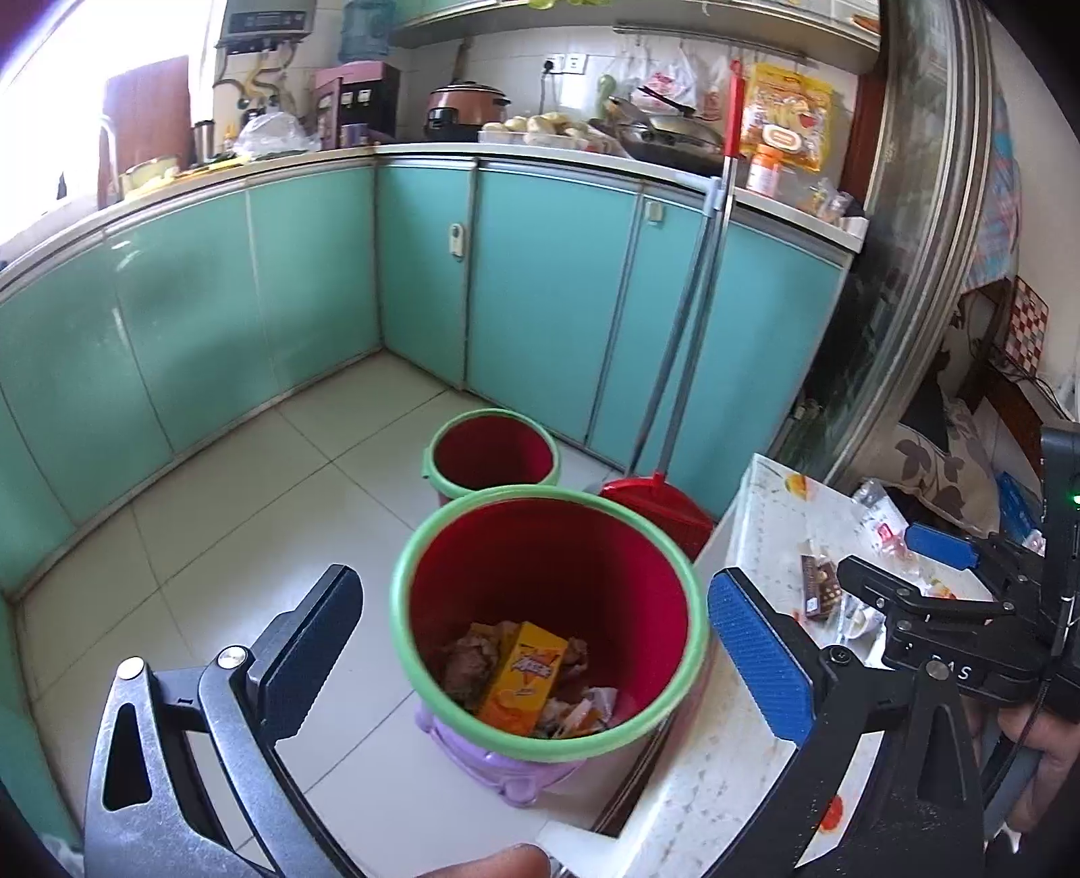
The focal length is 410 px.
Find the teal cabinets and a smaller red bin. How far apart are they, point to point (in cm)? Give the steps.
Teal cabinets: at (541, 303), depth ≈ 96.0 cm
Smaller red bin: at (492, 458), depth ≈ 89.1 cm
Gap across the image ≈ 38.6 cm
Depth gap = 96.0 − 89.1 = 6.9 cm
Total distance = √(gap across the image² + depth gap²) = √(38.6² + 6.9²) = 39.2 cm
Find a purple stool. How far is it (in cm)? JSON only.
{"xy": [514, 770], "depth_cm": 37.8}
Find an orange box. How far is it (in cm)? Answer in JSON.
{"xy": [522, 679], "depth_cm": 37.6}
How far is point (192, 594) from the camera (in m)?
0.653
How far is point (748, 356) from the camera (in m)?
0.732
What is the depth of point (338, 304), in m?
1.193
